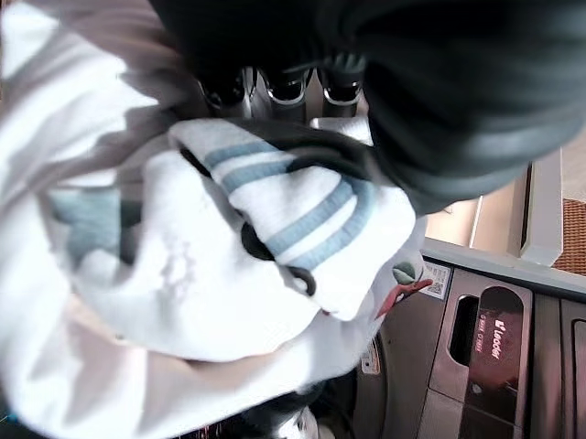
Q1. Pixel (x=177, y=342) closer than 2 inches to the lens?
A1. nope

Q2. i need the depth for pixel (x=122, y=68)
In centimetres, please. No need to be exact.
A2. Estimated at 11 centimetres.

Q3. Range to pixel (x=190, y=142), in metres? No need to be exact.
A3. 0.08 metres from the camera.

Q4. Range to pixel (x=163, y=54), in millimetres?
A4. 112 millimetres, roughly.

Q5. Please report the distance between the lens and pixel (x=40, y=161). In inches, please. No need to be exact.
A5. Estimated at 4 inches.

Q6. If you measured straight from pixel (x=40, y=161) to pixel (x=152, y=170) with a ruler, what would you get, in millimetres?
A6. The distance is about 44 millimetres.

